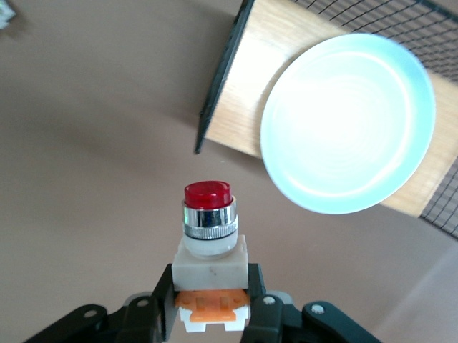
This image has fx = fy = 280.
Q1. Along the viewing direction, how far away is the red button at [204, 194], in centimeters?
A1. 12.6

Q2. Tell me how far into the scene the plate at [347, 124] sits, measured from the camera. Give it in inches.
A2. 11.9

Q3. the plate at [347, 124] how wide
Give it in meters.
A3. 0.186

